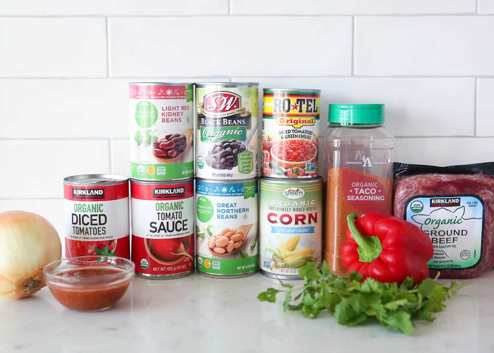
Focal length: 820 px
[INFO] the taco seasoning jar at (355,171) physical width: 81 mm.
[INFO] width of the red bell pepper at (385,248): 92 mm.
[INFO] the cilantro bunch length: 210 mm.
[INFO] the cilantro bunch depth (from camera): 817 mm.
